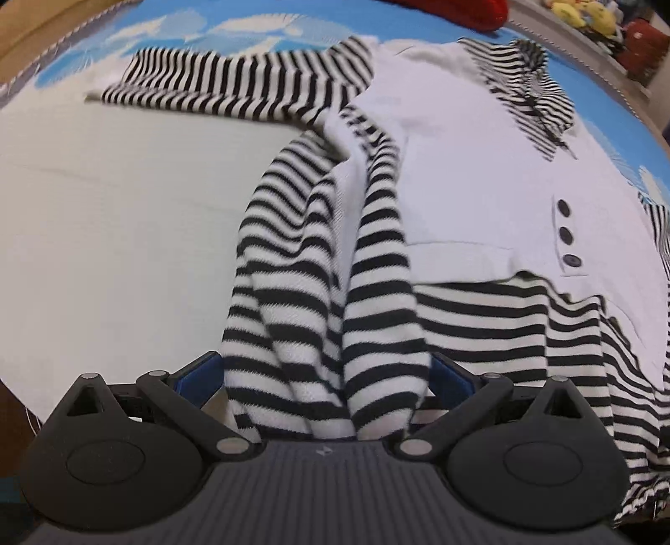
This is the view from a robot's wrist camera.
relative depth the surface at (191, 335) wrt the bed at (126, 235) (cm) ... -3
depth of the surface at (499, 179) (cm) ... 25
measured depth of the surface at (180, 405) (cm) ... 7
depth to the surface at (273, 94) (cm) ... 28
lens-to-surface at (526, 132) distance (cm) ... 32
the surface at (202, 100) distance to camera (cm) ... 26
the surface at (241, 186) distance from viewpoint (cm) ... 21
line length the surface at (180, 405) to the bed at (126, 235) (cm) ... 17
